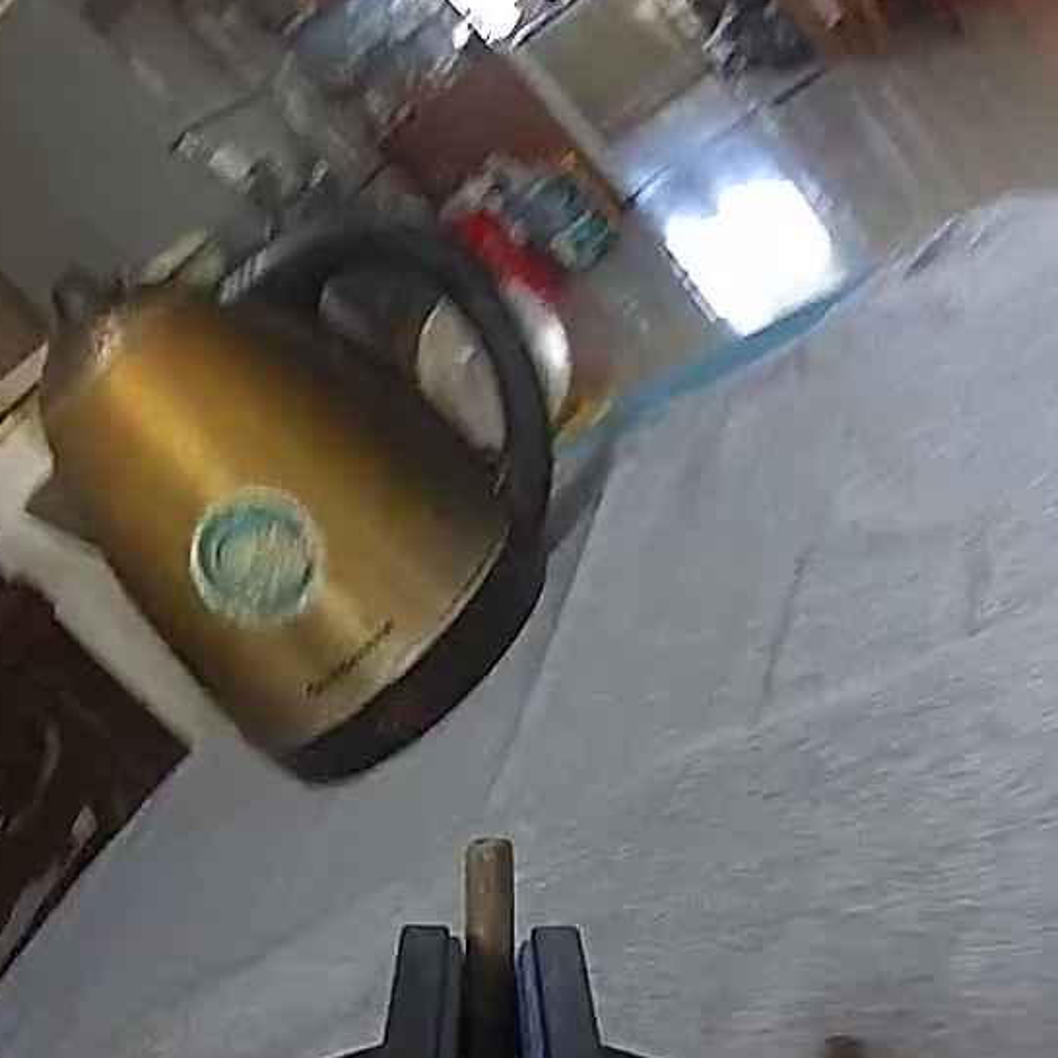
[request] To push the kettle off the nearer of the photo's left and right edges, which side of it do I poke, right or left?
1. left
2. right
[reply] 2
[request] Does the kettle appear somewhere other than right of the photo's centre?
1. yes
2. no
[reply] 1
